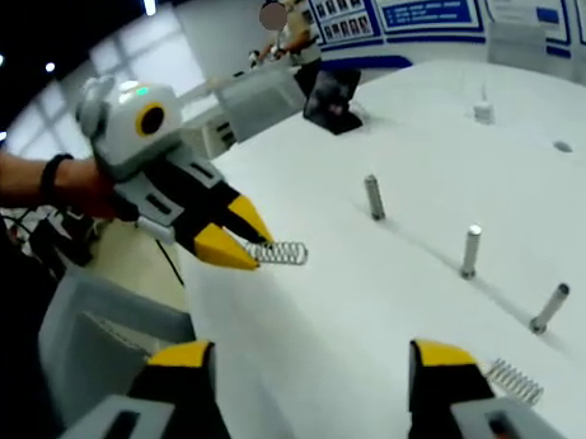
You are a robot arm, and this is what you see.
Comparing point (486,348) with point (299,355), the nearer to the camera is point (486,348).
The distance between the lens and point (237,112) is 1303 millimeters.
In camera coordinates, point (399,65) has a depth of 2365 millimeters.
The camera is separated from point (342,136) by 533 millimeters.
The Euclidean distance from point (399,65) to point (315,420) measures 3068 millimeters.
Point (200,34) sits 3389 millimeters from the camera.
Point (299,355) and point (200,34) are 4706 millimeters apart.
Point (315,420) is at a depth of 166 millimeters.
